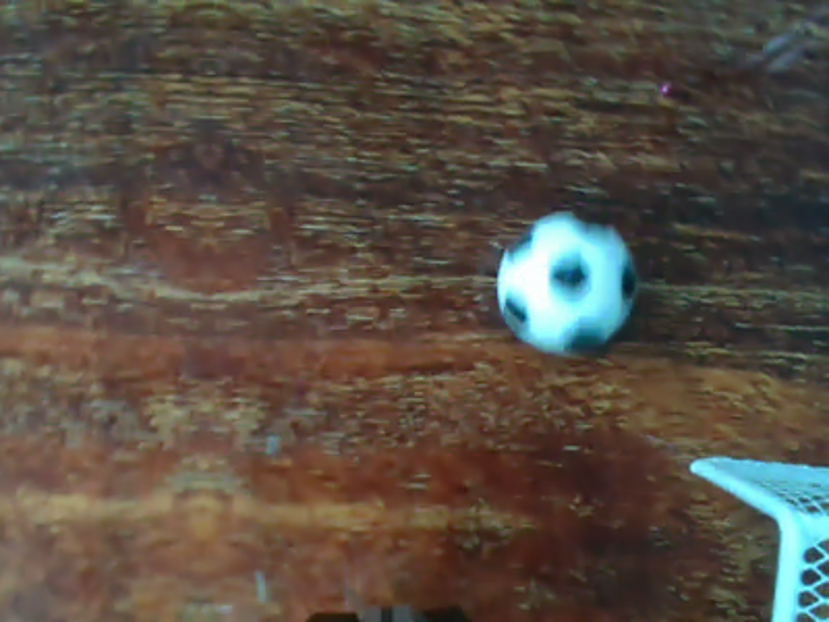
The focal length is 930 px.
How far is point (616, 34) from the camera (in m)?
0.258
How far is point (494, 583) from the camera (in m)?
0.271
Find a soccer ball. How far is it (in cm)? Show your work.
Pixel: (566, 268)
Edges: (500, 264), (630, 307)
Size in the image = sqrt((630 - 500)^2 + (307 - 264)^2) = 137 px
True size: about 3.6 cm
Distance from the camera = focal length * true size / size in the image = 930 * 3.6 / 137 = 24.4 cm
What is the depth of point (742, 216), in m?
0.265
